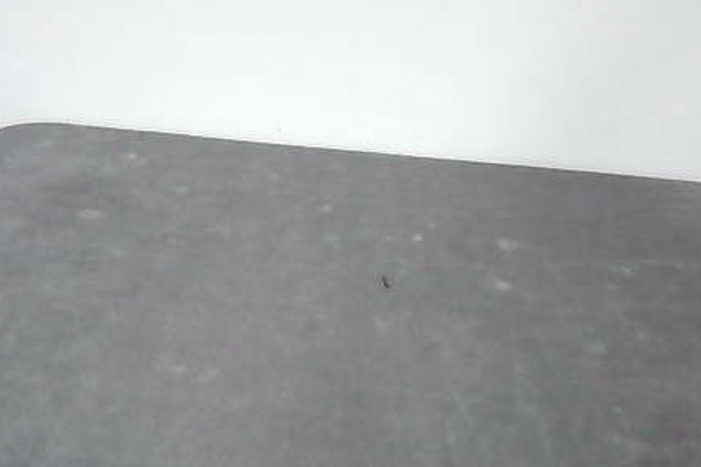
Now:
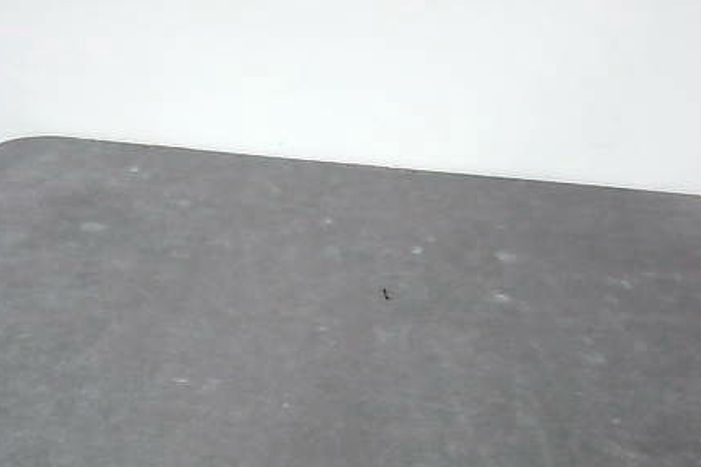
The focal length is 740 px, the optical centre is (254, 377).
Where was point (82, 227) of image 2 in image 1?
[79, 214]
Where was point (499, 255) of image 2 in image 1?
[499, 242]
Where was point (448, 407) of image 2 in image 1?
[448, 396]
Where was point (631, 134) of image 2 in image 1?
[633, 120]
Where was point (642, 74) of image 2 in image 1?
[645, 59]
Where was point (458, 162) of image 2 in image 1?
[458, 148]
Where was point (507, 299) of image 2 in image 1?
[507, 287]
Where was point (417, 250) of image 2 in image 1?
[417, 237]
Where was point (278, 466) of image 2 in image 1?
[277, 456]
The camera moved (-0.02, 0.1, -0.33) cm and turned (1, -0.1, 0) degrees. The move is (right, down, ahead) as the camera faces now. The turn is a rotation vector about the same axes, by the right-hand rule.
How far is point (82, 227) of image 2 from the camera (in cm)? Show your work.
In image 1: (79, 214)
Lens distortion: small
With the camera's turn undone = (79, 214) rotated by (-1, 0.1, 0) degrees = (81, 228)
Shift in x = 81 - 82 = -1 px, too small to triangulate
Depth by eye ~ 54.5 cm
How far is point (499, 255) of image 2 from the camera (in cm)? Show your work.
In image 1: (499, 242)
Lens distortion: small
With the camera's turn undone = (499, 242) rotated by (-1, 0.1, 0) degrees = (500, 255)
Shift in x = 500 - 499 = 1 px, too small to triangulate
Depth by eye ~ 54.8 cm
